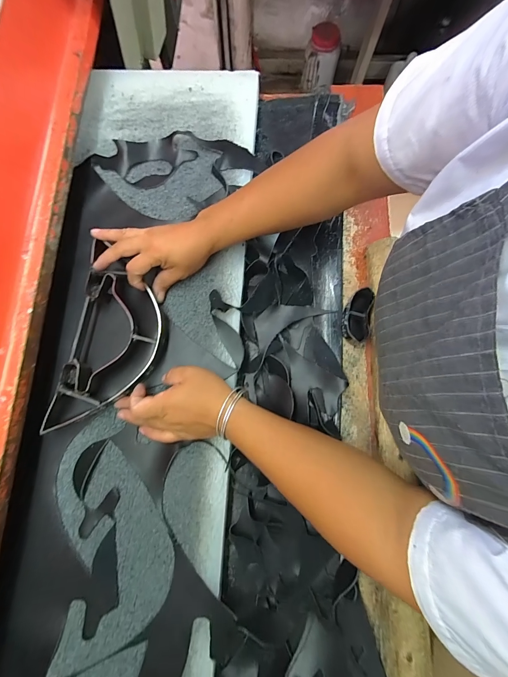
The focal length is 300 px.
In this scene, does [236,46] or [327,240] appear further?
[236,46]

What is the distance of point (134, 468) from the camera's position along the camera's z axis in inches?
15.49

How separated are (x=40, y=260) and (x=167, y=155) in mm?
252

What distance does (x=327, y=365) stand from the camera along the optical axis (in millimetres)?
425

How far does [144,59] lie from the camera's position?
1.950 ft

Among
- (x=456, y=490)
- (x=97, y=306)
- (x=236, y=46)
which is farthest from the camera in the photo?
(x=236, y=46)

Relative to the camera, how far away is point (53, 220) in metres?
0.391

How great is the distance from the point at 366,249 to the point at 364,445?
28.1 centimetres

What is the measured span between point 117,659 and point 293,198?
1.886 ft

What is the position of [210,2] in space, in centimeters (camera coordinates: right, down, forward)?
(-19.0, -147.1, 127.3)

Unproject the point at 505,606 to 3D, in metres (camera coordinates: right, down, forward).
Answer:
(0.145, 0.154, 0.186)

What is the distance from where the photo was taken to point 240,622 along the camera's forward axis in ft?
1.181

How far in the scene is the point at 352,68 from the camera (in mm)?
1663

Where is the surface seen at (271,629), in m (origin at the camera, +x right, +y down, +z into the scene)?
(0.019, 0.330, 0.360)

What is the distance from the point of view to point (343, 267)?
1.509ft

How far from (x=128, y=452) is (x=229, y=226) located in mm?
322

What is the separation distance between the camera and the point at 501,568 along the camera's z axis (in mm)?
190

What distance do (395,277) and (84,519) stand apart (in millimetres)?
452

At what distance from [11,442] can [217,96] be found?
1.926ft

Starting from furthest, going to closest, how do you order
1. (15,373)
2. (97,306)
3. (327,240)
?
(327,240) → (97,306) → (15,373)

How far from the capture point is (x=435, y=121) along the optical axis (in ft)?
0.778

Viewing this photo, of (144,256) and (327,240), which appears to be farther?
(327,240)

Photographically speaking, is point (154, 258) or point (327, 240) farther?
point (327, 240)
